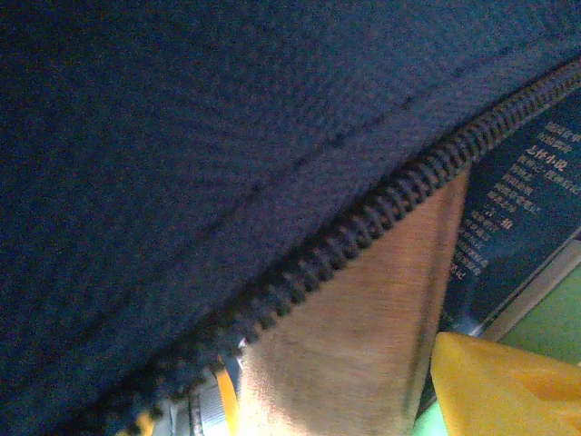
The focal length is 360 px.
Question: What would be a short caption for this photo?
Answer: Close-up of zipped navy fabric near a book

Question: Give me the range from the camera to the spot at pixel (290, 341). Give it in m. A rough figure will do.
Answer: 0.10 m.

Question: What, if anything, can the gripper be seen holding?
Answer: No clear grasp is visible, so it can't be told whether the gripper is holding anything.

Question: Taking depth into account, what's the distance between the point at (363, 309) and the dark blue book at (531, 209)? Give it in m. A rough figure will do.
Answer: 0.05 m.

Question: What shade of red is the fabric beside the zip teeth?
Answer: It isn't red; it's navy blue

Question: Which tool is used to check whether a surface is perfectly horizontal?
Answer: A spirit level

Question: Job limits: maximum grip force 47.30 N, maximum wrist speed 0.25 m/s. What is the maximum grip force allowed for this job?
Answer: 47.30 N

